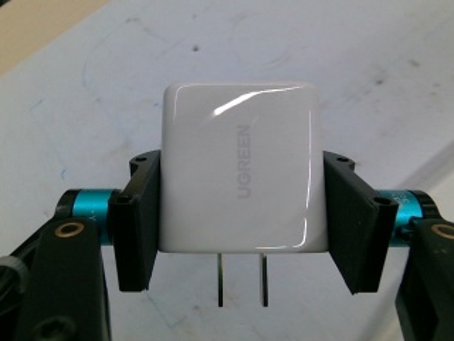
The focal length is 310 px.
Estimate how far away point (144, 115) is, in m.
0.250
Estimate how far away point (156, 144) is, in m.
0.243
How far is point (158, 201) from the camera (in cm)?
9.6
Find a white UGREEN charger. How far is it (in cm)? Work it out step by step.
Position in the image: (243, 174)
Edge pixels: (243, 84), (243, 252)
Size in the image = 252 - 84 = 168 px
Physical size ≈ 5.3 cm
Distance from the camera = focal length · physical size / size in the image = 310 · 5.3 / 168 = 9.8 cm
